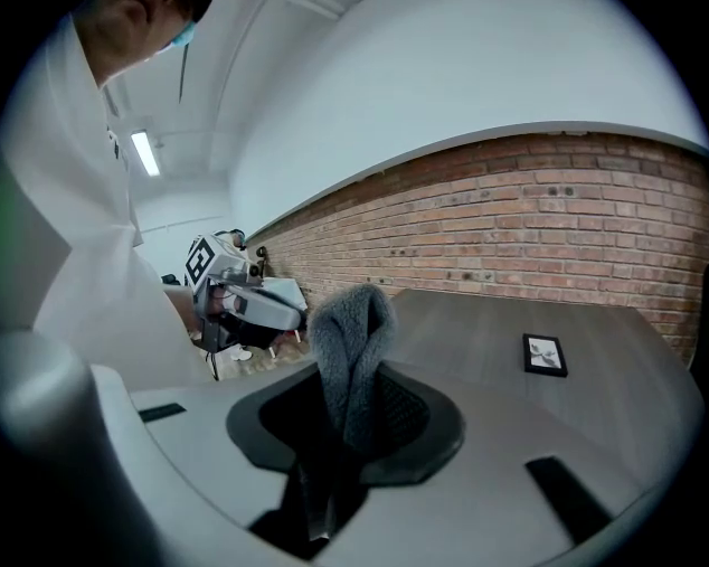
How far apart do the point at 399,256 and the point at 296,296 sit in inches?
50.86

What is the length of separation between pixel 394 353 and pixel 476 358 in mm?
233

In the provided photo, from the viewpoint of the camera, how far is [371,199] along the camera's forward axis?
0.963m

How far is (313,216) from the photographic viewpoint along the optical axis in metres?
1.392

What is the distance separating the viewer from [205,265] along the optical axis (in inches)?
6.76

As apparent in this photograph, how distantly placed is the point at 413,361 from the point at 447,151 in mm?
881

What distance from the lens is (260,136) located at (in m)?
1.421

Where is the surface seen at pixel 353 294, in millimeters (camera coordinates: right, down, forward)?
(0, 6, 94)

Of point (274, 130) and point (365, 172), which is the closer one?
point (365, 172)

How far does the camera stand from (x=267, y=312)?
17.5 cm

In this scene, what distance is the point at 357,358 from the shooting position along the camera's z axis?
91 millimetres

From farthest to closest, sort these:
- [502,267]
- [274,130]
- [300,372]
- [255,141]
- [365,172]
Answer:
[255,141] > [274,130] > [365,172] > [502,267] > [300,372]

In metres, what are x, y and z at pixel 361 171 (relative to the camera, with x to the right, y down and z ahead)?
(0.040, -0.597, 0.801)

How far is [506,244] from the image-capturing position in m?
0.572

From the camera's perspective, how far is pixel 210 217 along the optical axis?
267.1 centimetres

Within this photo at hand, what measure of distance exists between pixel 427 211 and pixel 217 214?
390.0cm

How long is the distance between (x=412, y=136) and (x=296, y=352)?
1962mm

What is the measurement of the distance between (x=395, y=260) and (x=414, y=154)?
1.861 ft

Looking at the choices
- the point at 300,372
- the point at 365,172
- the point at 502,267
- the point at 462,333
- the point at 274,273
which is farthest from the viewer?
the point at 274,273

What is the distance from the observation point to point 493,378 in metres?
0.302

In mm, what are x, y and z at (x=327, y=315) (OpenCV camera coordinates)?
(-14, 17, 86)

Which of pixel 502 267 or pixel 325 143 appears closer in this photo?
pixel 502 267

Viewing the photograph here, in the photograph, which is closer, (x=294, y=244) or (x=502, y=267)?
(x=502, y=267)
